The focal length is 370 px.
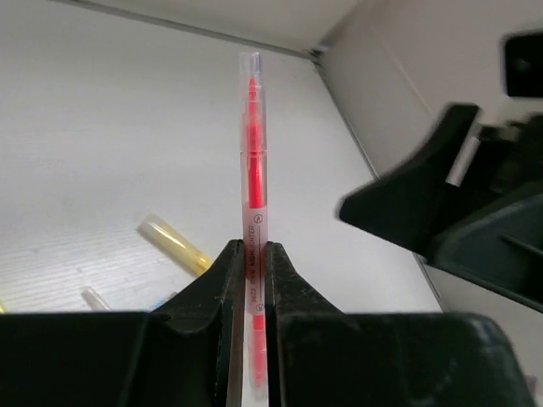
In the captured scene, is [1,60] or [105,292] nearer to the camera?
[105,292]

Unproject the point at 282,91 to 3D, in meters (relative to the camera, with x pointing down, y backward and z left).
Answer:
(-0.222, -0.726, -0.022)

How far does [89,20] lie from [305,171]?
1.301ft

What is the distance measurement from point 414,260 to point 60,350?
0.79m

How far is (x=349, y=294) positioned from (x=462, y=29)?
0.56 metres

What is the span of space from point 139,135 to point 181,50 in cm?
20.5

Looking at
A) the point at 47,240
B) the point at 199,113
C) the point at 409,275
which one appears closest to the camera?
the point at 47,240

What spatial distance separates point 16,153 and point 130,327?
0.41 m

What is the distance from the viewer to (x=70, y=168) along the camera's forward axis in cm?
39.0

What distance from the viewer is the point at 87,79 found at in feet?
1.49

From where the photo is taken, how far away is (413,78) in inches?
31.12

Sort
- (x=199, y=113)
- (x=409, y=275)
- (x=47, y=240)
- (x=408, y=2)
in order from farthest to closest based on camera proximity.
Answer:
(x=408, y=2)
(x=409, y=275)
(x=199, y=113)
(x=47, y=240)

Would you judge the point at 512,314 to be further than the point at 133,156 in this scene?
Yes

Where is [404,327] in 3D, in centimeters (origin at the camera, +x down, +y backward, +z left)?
(1.1, -3.3, -1.2)

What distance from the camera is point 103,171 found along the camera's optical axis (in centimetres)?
41.2

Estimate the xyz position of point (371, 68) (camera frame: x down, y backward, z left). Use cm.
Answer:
(-31.7, -85.6, -23.4)

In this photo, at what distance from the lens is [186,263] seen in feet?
1.38

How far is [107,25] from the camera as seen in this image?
51.6 cm

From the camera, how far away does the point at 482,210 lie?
15.2 centimetres

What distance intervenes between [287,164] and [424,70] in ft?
1.30

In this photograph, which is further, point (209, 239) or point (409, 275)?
point (409, 275)

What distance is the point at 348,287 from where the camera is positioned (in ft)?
1.91

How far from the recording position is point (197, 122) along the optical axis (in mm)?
540
